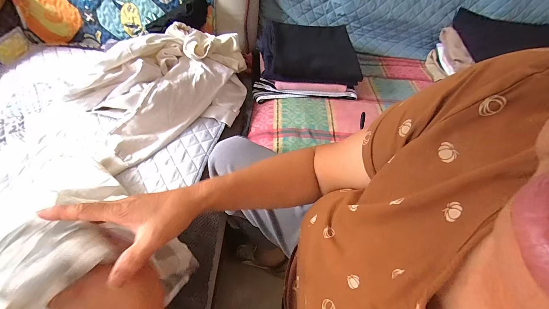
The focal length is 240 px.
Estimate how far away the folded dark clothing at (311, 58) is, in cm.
73.6
